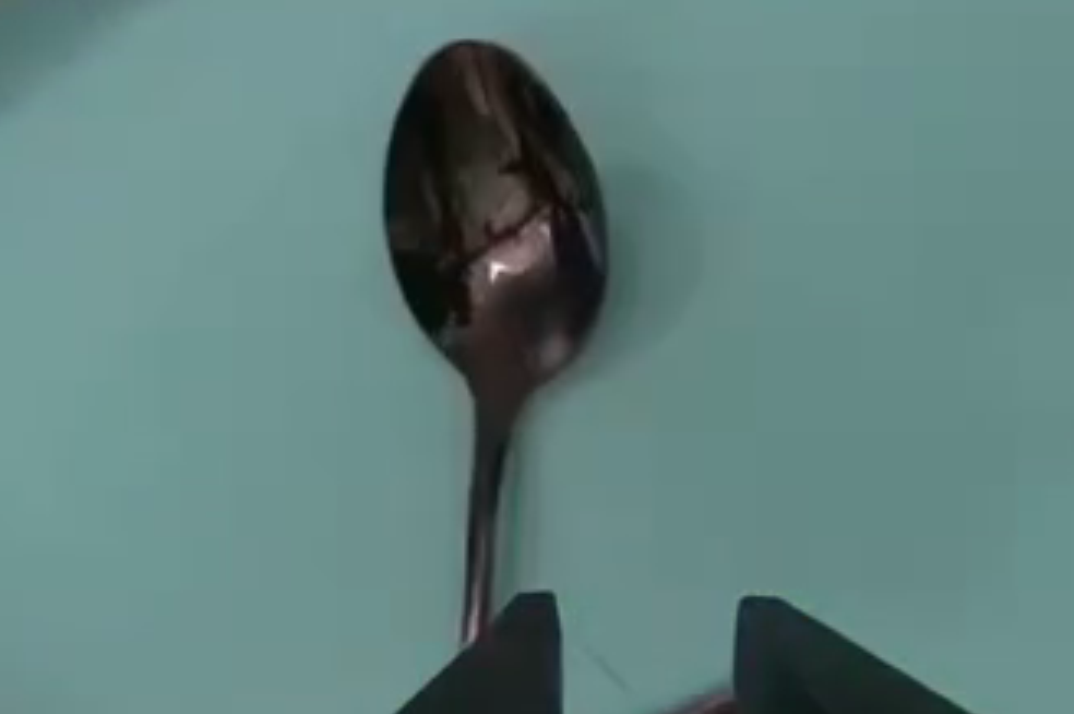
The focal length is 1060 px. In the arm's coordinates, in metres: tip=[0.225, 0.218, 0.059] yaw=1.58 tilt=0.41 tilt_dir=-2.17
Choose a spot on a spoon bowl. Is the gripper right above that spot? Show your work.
Spoon bowl: at (496, 244)
Spot straight below the gripper: (760, 524)
Gap right in the image ≈ -0.040 m
Gap up in the image ≈ 0.045 m
Image right, in the arm's axes = (cos(yaw), sin(yaw)) = (cos(1.58), sin(1.58)) = (-0.009, 1.000)
Image up, in the arm's axes = (-sin(yaw), cos(yaw)) = (-1.000, -0.009)
Move = gap right × image right + gap up × image up = -0.040 × (-0.009, 1.000) + 0.045 × (-1.000, -0.009) = (-0.045, -0.040) m
Target = tip + move = (0.225, 0.218) + (-0.045, -0.040) = (0.180, 0.178) m
Length of the move = √((-0.045)² + (-0.040)²) = 0.060 m
Lined up (within 0.02 m)? 0.060 ≥ 0.02, so no
